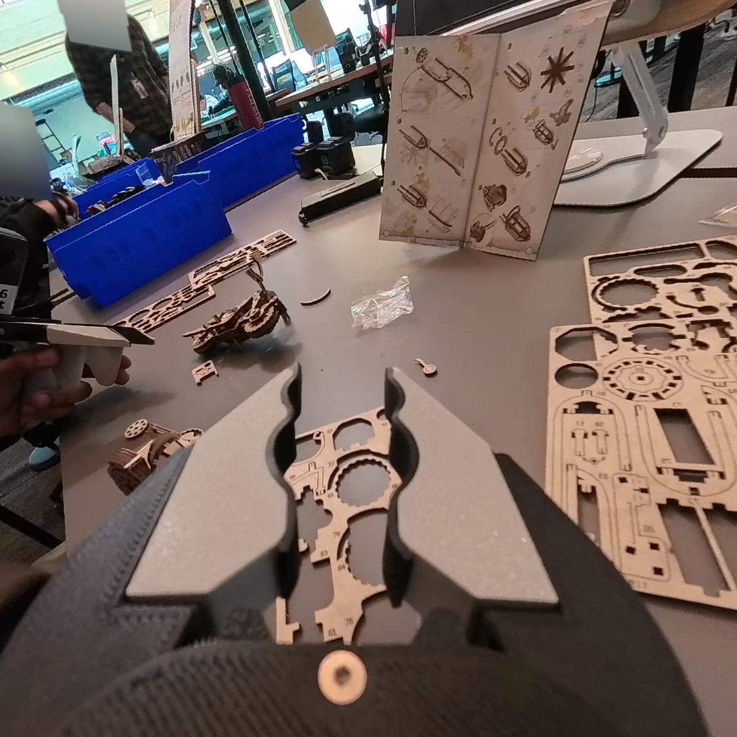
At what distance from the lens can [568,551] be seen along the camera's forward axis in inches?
2.75

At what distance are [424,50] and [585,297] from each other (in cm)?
25.8

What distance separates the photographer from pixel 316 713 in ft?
0.14

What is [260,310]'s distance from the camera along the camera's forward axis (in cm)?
35.3

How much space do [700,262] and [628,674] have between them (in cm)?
31.7

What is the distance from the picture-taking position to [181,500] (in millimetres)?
75

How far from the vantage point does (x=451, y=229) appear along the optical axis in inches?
16.30

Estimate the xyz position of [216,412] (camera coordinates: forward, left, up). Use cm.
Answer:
(32.0, 12.9, -3.9)

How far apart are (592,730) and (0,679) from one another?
0.07 m

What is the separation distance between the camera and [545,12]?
1.125ft

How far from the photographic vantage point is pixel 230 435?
3.71 inches

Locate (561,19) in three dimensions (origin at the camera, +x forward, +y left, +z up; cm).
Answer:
(32.1, -13.6, 24.8)

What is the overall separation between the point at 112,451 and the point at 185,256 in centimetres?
48.6

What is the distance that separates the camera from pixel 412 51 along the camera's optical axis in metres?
0.38

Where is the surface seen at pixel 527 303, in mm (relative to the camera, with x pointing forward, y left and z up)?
(312, -118, 45)

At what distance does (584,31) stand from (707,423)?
28.5cm

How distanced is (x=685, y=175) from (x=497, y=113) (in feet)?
0.60

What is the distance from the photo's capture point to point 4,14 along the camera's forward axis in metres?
4.53
